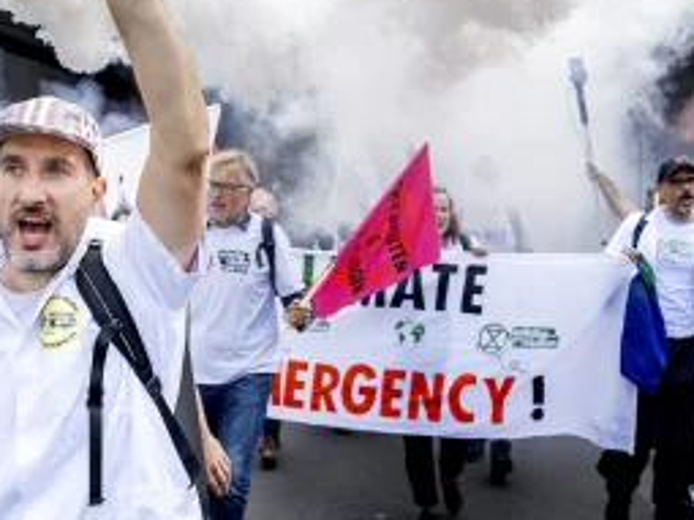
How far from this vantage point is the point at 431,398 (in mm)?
7145

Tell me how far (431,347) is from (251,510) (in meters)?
1.42

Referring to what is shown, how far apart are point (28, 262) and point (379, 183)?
586 inches

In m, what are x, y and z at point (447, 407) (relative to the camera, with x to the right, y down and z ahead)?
(0.56, 0.83, 7.11)

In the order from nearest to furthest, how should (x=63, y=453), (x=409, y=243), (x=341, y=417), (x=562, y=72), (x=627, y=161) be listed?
(x=63, y=453) < (x=409, y=243) < (x=341, y=417) < (x=562, y=72) < (x=627, y=161)

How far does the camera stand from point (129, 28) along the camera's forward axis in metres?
2.06

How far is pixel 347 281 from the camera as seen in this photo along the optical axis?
646cm

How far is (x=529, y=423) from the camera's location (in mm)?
7114

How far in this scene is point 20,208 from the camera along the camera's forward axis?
2205 millimetres

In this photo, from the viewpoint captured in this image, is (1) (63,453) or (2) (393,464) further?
(2) (393,464)

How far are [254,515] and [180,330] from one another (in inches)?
195

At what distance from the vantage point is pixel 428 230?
242 inches

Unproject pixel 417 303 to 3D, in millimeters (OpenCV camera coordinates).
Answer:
(409, 258, 7406)

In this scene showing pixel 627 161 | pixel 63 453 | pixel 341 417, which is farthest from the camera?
pixel 627 161

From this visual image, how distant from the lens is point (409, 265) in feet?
20.5

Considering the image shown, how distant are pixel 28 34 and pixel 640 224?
12710mm

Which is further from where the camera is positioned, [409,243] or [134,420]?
[409,243]

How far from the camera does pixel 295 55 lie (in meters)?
15.1

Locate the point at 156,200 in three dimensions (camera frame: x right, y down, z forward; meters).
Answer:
(-0.34, -0.11, 2.17)

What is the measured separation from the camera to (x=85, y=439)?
2.12m

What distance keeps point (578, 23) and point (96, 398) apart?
1375cm

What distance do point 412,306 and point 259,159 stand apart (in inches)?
568

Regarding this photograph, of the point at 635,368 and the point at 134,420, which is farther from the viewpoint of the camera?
the point at 635,368
